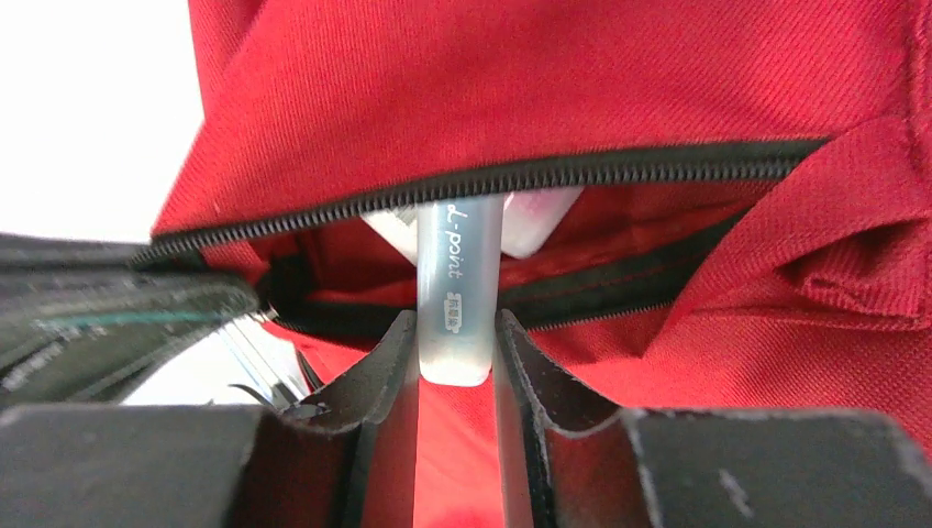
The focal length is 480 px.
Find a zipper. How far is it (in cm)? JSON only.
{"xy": [723, 162], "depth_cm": 9.0}
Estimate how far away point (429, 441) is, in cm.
22.8
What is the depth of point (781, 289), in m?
0.115
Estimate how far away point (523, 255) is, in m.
0.160
